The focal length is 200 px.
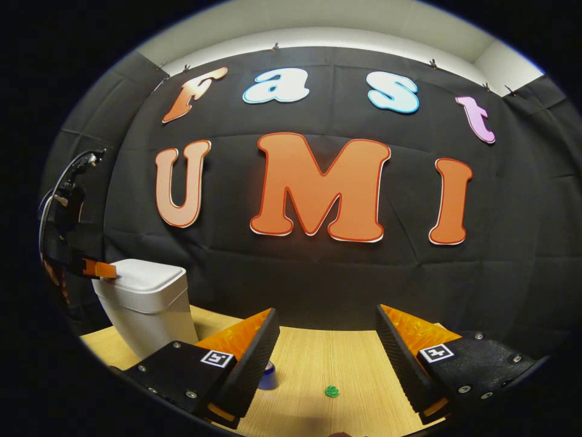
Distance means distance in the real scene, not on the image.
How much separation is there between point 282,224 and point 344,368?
489 millimetres

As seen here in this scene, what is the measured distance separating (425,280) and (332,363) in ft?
1.33

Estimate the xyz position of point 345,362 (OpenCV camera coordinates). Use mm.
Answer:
(131, 452, 386)

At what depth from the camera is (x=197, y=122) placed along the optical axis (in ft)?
1.98

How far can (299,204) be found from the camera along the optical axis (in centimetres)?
52.8

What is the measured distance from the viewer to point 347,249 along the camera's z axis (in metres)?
0.52

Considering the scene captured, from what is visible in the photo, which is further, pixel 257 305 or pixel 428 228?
pixel 257 305

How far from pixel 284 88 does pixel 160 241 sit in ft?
2.56

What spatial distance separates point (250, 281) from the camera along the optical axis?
0.58 metres

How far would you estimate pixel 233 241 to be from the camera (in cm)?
58.1

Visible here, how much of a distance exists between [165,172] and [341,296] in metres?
0.78

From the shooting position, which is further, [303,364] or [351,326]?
[351,326]

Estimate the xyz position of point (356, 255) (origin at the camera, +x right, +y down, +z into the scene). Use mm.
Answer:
(182, 119, 513)

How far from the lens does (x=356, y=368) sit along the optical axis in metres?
0.35

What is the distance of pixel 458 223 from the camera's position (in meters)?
0.46

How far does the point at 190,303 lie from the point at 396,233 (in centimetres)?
77.5

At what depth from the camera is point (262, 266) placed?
568 millimetres

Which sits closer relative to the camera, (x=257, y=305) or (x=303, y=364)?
(x=303, y=364)

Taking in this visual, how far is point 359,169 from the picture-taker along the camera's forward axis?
0.50 m

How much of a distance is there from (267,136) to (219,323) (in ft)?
2.42

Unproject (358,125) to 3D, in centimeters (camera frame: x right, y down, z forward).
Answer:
(19.9, -33.3, 51.9)
